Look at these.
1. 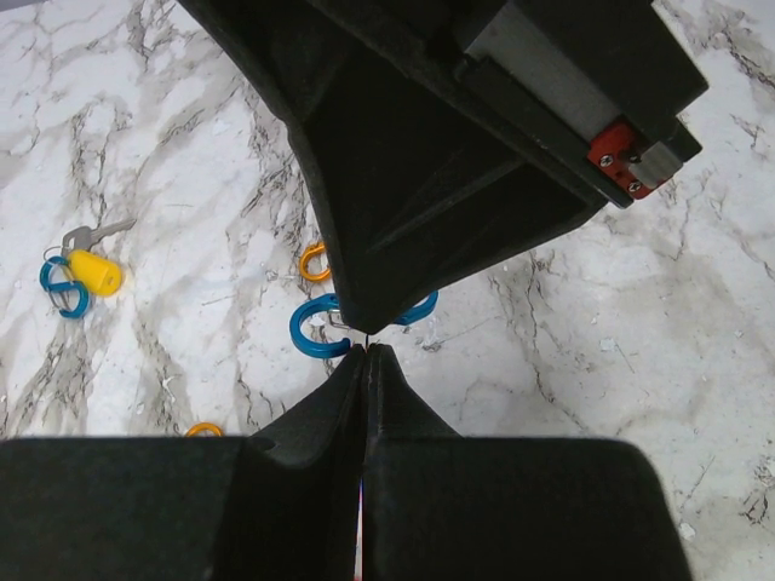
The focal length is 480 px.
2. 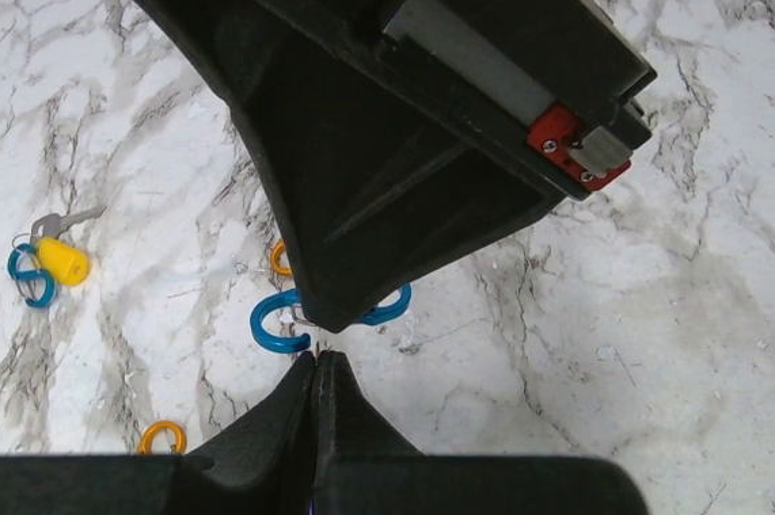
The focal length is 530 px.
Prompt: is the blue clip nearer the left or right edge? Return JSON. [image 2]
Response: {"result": "left"}

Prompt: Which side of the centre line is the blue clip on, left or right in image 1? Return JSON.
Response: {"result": "left"}

